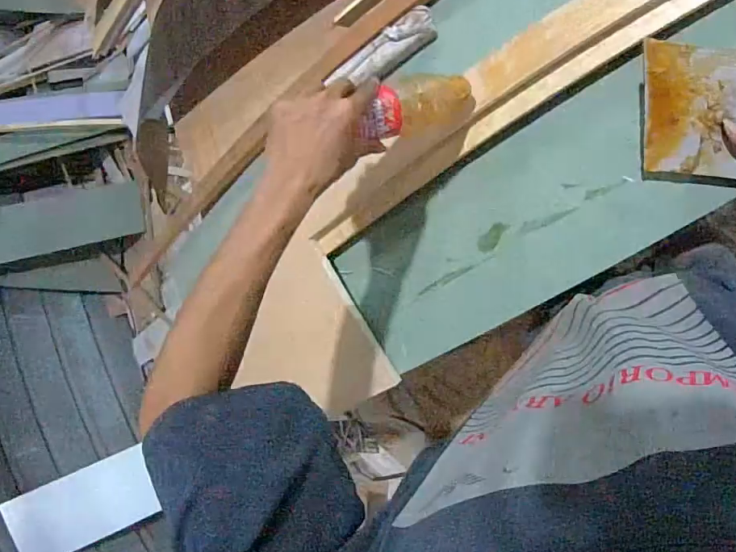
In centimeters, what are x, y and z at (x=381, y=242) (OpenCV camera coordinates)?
(2.0, -4.8, 72.6)

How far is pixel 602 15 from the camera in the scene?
1.474 feet

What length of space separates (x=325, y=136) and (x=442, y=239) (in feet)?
0.965

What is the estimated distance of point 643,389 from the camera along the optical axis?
0.252 meters

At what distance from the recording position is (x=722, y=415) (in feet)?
0.667

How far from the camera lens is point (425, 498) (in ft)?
0.860

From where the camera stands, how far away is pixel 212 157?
979 millimetres

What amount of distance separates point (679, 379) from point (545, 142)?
389 mm

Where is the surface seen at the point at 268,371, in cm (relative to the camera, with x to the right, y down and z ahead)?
(-18.3, 17.1, 87.9)

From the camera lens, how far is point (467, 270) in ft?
2.124

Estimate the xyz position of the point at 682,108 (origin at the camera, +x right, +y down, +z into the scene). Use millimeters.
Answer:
(312, -175, 411)

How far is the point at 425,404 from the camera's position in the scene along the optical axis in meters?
1.647

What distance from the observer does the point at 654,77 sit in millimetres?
415

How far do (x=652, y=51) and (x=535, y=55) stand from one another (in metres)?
0.138

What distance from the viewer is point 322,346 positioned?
76.4 cm
